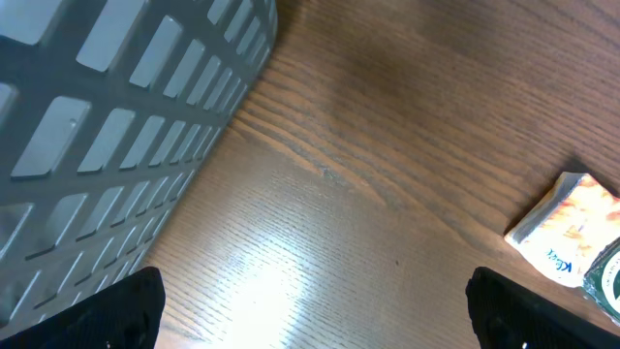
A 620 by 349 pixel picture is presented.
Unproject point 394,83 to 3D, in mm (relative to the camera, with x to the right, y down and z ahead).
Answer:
(70, -78, 267)

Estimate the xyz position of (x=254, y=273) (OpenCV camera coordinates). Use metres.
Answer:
(-0.053, 0.089, 0.282)

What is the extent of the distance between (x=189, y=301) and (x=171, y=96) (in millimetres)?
210

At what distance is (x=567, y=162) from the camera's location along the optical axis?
0.257m

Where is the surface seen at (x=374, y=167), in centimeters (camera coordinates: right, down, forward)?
(5.3, -0.7, 27.1)

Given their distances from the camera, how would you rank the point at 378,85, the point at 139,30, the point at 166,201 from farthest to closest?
1. the point at 378,85
2. the point at 166,201
3. the point at 139,30

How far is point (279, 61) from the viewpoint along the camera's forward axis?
0.276 metres

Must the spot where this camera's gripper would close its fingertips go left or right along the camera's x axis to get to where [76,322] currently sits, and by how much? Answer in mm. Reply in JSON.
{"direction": "left", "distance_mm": 48}

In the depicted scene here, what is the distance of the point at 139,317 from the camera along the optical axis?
8.5 cm

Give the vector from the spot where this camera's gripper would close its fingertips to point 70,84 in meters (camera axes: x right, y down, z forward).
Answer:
(-0.072, -0.061, -0.002)

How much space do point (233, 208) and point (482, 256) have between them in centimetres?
21.9

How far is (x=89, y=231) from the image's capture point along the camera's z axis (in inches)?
6.24

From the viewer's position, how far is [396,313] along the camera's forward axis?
27.2cm

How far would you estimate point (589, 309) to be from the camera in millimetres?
258

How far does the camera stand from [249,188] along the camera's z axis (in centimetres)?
28.1

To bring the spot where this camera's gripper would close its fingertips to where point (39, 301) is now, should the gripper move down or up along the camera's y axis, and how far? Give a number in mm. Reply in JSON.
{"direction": "down", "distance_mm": 28}

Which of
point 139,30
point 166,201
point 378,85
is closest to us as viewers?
point 139,30

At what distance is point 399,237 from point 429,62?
15.1 cm

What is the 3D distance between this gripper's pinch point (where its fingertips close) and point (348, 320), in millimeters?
206

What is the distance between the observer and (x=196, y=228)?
0.287 meters

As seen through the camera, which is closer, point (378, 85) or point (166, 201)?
point (166, 201)

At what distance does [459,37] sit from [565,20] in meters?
0.084

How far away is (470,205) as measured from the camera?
0.264m

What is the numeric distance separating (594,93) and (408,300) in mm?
229

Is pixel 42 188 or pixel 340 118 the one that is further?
pixel 340 118

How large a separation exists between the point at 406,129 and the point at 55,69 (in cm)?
23.6

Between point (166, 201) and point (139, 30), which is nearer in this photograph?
point (139, 30)
